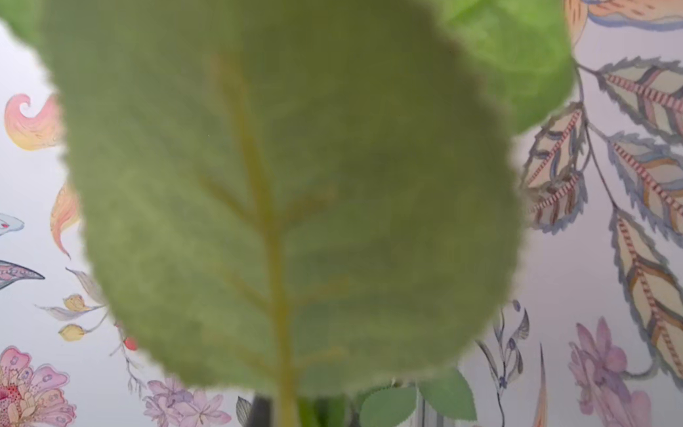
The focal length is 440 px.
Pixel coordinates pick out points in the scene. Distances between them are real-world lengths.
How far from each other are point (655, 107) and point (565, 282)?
0.459 feet

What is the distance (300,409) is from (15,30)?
6.6cm

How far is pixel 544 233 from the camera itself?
381 millimetres

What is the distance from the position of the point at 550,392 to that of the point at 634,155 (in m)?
0.200

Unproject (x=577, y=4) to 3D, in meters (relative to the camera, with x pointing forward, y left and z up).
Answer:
(0.312, -0.165, 0.139)

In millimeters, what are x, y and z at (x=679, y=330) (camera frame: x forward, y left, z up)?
(287, -189, -58)

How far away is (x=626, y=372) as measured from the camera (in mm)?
327

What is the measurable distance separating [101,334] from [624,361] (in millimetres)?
462

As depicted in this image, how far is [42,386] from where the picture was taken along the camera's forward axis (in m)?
0.472

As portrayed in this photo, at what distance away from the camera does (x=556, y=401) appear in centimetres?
39.7

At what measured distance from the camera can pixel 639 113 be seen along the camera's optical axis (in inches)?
11.19

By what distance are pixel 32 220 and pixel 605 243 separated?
49.2 cm

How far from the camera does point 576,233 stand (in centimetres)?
34.8

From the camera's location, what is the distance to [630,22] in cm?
27.8

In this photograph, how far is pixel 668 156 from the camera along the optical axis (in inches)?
10.72

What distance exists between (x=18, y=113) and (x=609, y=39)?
19.28 inches

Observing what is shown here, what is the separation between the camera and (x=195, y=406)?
52.7cm

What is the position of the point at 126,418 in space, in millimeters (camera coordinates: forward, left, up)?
(509, 243, -209)
